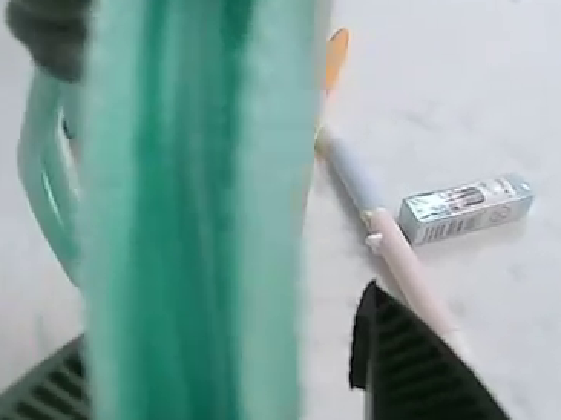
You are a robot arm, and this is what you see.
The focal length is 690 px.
Work out how long the small grey box at pixel (465, 207) is. No need to be exact.

6 cm

Set the gripper width for the small grey box at pixel (465, 207): how wide is it? No need to be exact.

2 cm

I'd like the distance from the camera to the small grey box at pixel (465, 207). No need to be exact.

30 cm

Find the depth of the pen at pixel (377, 218). No need to be exact.

31 cm

